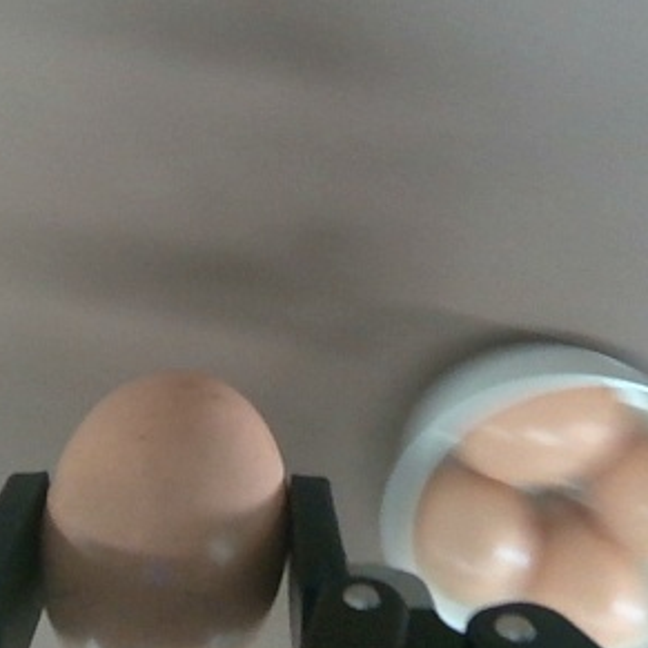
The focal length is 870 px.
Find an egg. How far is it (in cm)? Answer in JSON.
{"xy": [163, 531], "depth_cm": 12.8}
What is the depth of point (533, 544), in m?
0.300
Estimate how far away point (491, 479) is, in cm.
30.2
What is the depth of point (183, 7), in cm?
28.7
